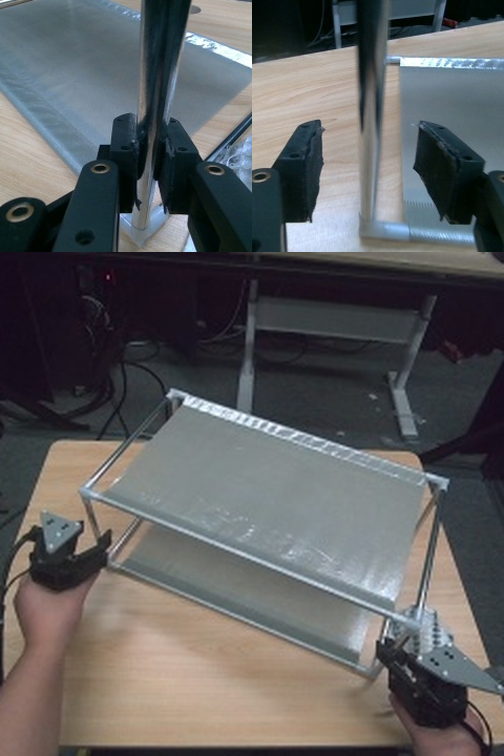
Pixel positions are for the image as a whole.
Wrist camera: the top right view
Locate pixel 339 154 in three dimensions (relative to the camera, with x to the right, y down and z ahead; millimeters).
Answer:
(-39, 29, 225)

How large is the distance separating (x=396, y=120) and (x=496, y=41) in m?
0.277

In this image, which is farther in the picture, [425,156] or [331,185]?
[331,185]

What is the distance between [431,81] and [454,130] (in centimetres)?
9.7

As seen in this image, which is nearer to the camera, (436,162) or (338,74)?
(436,162)

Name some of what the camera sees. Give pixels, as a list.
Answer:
- upright post [370,105]

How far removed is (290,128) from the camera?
249 millimetres

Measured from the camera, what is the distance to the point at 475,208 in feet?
0.253

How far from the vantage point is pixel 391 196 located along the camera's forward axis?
0.642 feet

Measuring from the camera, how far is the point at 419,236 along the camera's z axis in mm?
174

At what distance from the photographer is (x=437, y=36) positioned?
43.7cm

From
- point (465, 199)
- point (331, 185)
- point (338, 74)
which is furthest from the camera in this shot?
point (338, 74)

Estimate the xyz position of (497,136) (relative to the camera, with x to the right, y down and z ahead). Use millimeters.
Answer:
(122, 11, 252)

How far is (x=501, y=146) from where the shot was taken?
243 millimetres

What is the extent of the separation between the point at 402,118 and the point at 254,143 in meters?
0.167

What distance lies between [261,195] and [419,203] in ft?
0.517

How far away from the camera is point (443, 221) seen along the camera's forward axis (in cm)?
18.3

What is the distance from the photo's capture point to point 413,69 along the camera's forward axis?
349 mm
